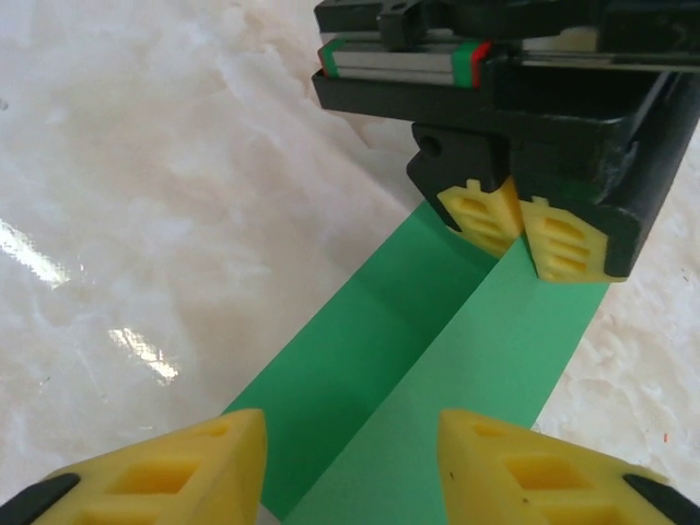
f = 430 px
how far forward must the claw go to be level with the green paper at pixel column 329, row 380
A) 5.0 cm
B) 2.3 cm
A
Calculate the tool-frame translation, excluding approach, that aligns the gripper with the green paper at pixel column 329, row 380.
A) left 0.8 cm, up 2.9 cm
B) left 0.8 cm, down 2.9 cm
B
